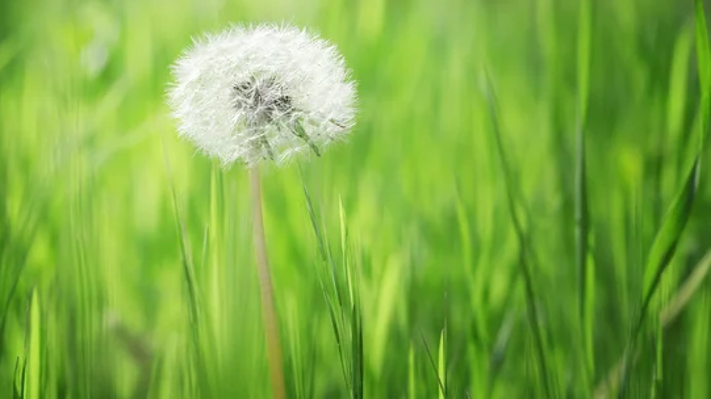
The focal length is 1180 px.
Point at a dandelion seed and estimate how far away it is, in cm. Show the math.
Pixel: (262, 93)
Edges: (168, 95), (355, 93)
Size in pixels = √((355 − 168)² + (95 − 93)²) = 187 px
Physical size ≈ 4.5 cm
Depth = focal length × physical size ÷ size in pixels = 1180 × 4.5 ÷ 187 = 28.4 cm
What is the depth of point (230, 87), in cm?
28.7
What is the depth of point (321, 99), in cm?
28.4
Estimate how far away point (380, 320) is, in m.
0.342
